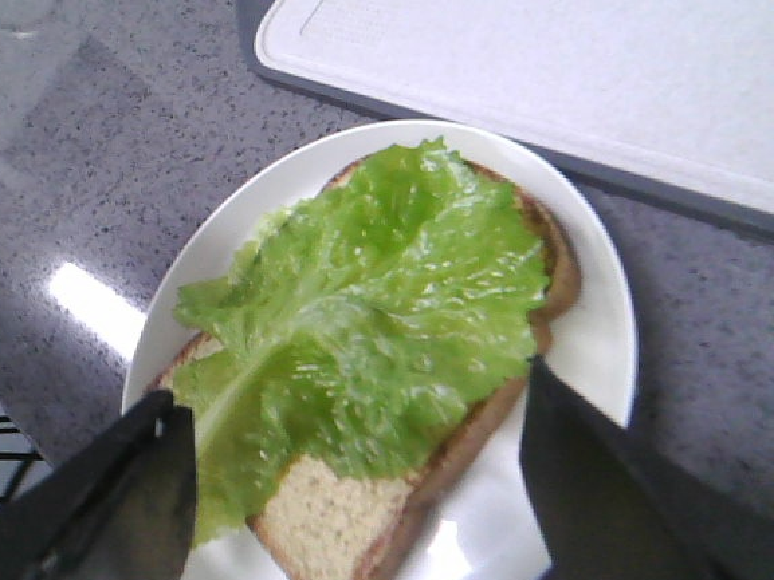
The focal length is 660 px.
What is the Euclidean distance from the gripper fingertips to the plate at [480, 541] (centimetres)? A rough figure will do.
9 cm
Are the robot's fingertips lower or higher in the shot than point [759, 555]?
higher
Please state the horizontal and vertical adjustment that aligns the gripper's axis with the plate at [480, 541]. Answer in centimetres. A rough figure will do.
right by 4 cm and down by 7 cm
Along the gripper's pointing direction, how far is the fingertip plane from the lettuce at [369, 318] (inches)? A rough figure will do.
3 in
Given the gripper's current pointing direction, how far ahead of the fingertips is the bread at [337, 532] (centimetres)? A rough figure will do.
5 cm
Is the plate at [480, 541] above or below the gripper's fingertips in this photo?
below
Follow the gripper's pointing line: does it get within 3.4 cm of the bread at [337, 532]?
no
